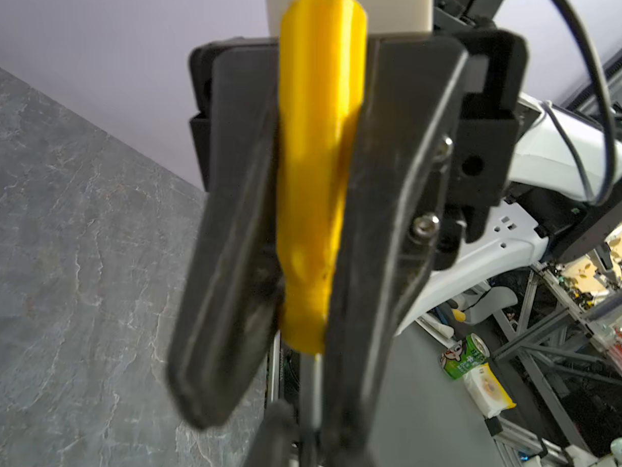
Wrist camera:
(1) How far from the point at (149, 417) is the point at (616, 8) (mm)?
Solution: 818
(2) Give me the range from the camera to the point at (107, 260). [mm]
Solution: 374
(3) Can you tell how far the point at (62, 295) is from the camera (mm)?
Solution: 320
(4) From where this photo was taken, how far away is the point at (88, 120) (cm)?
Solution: 51.7
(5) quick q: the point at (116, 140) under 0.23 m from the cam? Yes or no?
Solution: No
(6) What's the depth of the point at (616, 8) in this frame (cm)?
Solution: 53.6
